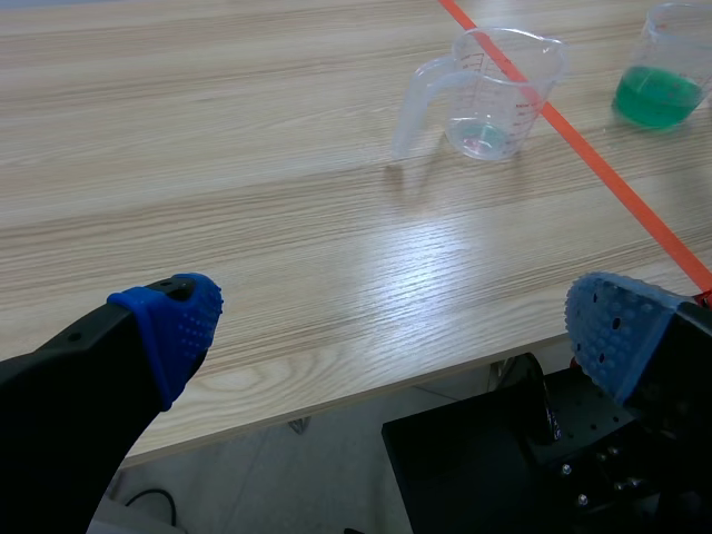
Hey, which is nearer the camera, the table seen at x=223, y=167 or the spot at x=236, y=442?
The table seen at x=223, y=167.

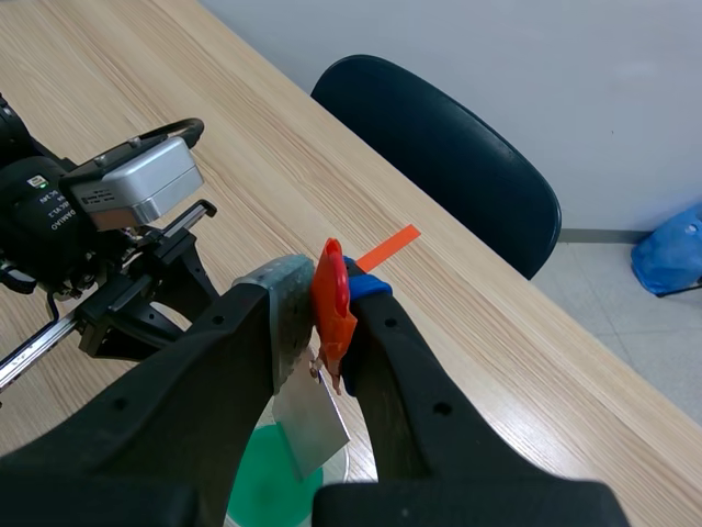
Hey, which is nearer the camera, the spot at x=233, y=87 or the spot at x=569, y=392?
The spot at x=569, y=392.

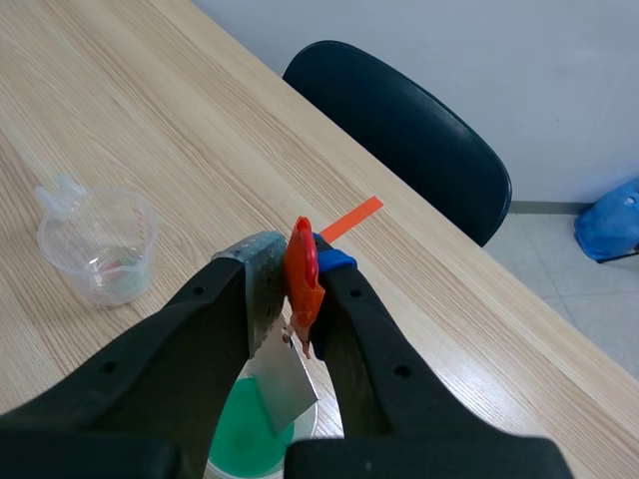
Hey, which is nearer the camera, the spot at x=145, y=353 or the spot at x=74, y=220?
The spot at x=145, y=353.

